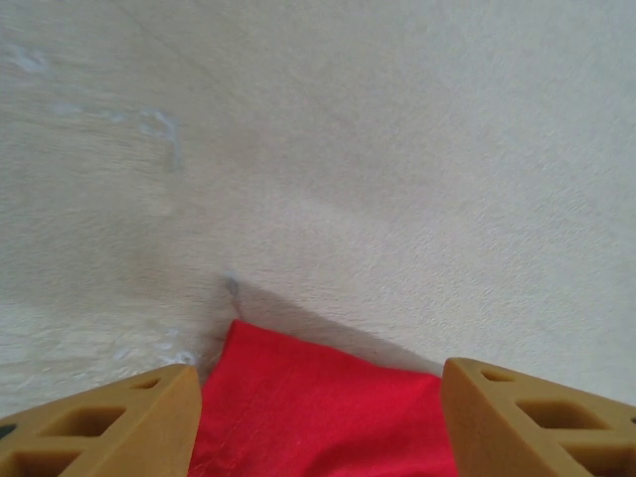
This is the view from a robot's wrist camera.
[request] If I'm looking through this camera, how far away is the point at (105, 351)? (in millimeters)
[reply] About 110 mm.
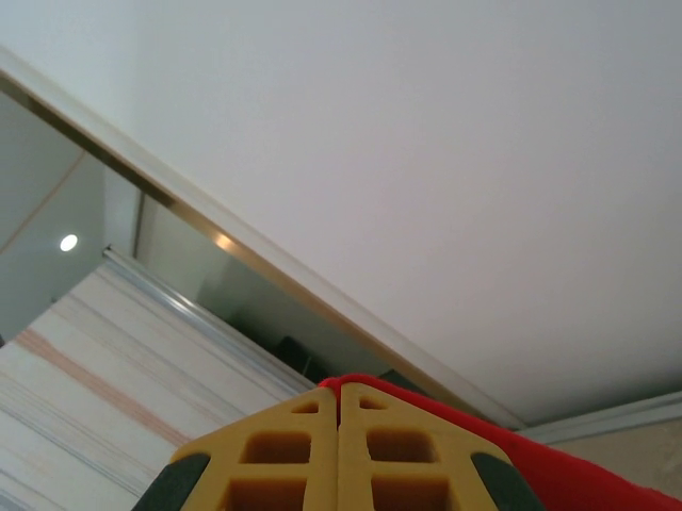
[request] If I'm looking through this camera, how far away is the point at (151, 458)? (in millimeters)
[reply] About 850 mm.
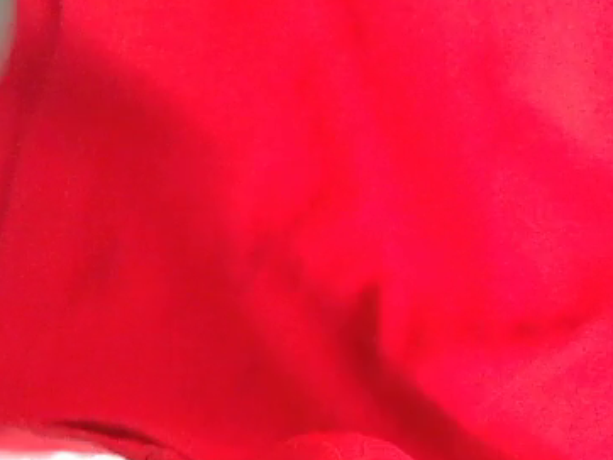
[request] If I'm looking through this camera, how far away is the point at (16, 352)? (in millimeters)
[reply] About 155 mm.
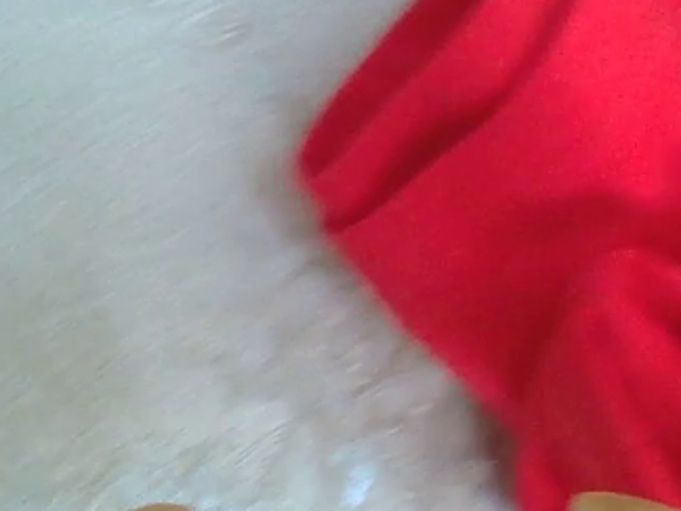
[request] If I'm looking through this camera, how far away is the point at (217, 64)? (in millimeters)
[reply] About 113 mm.
